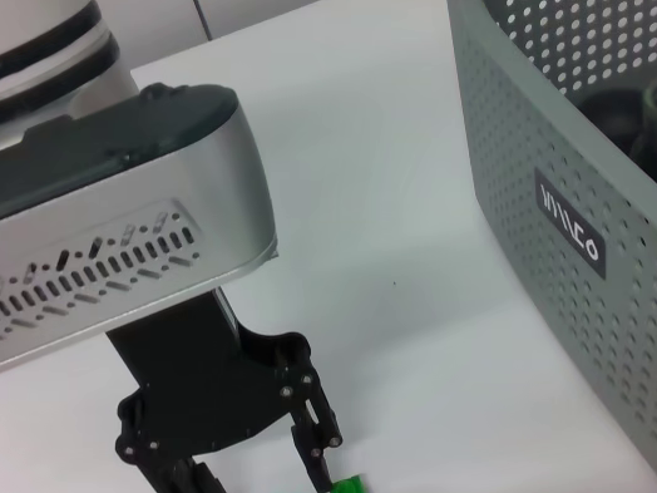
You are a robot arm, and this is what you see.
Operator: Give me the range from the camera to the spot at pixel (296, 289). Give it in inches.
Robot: About 18.3 in.
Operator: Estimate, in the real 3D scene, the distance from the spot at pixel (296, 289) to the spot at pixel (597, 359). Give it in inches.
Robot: About 7.5 in.
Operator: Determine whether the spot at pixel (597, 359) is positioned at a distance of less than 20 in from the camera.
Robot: Yep.
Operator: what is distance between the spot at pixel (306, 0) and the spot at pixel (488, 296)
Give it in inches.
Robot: About 18.0 in.
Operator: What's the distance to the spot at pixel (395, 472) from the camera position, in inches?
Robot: About 14.3 in.
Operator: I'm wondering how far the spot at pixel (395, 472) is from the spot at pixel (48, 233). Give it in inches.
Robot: About 8.7 in.
